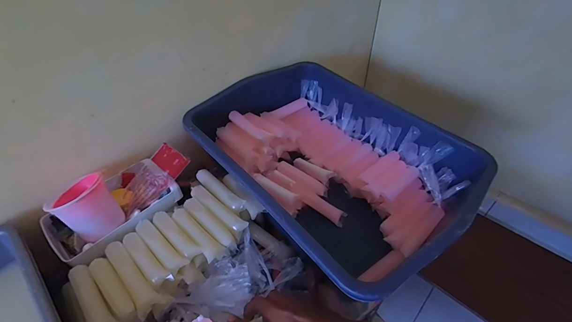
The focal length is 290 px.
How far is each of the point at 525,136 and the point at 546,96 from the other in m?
0.229

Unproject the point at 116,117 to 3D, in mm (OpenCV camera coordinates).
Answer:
(-286, -74, 492)

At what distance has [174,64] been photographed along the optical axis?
52.7cm

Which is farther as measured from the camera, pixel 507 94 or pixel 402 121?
pixel 507 94

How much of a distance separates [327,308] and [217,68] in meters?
0.486

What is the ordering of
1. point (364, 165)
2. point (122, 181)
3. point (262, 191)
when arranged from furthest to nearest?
1. point (364, 165)
2. point (122, 181)
3. point (262, 191)

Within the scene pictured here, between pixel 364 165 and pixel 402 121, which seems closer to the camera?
pixel 402 121

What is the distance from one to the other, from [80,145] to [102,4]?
8.69 inches

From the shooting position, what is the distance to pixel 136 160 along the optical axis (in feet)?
1.788

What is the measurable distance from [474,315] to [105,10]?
1.115 m

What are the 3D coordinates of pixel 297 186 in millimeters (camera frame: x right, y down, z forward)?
(24, 50, 580)

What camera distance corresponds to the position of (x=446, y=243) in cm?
37.8

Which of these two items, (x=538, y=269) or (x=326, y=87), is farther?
(x=538, y=269)

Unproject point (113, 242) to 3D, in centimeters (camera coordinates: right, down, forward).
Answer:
(-26.6, 12.6, 44.8)

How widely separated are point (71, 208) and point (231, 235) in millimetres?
241

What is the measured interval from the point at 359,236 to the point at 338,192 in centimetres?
10.2

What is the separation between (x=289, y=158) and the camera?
0.676 m

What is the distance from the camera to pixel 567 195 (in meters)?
0.840

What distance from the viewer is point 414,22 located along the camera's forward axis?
758 millimetres

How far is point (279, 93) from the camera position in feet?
2.309

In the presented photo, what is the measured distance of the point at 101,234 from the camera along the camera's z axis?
18.16 inches

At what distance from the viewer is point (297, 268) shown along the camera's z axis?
18.37 inches

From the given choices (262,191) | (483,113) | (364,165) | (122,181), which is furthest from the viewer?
(483,113)
